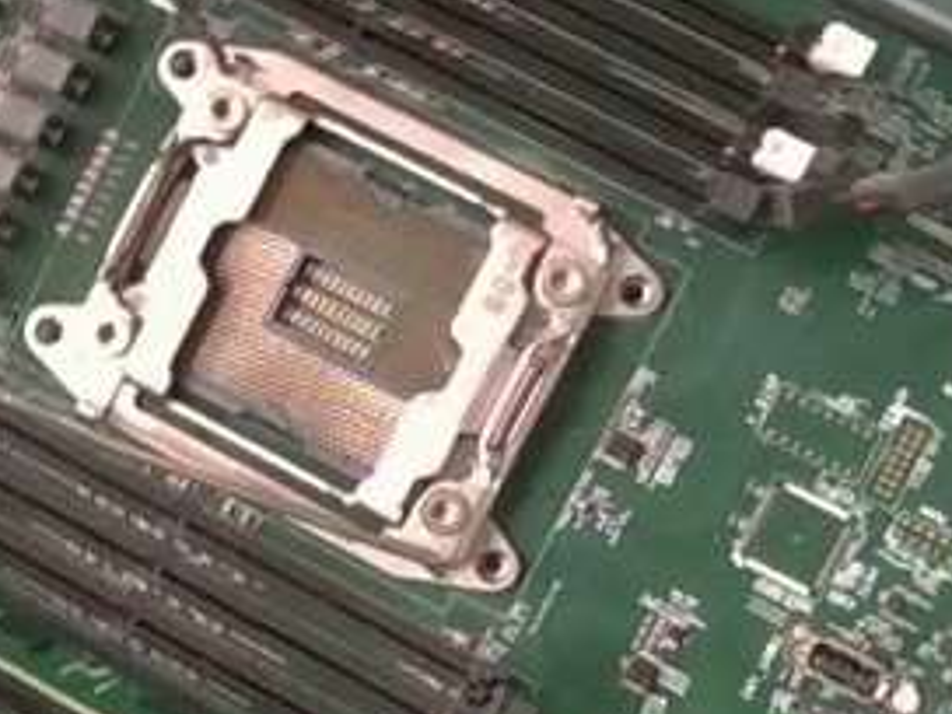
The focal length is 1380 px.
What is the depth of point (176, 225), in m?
0.254
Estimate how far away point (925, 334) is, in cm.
24.6
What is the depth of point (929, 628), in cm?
24.5
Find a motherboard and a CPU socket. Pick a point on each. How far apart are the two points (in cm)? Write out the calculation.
Motherboard: at (215, 383), depth: about 25.6 cm
CPU socket: at (334, 320), depth: about 25.5 cm
Gap in the image plane: about 2.5 cm
Depth gap = 25.6 - 25.5 = 0.1 cm
Straight-line distance = sqrt(gap in the image plane^2 + depth gap^2) = sqrt(2.5^2 + 0.1^2) = 2.5 cm
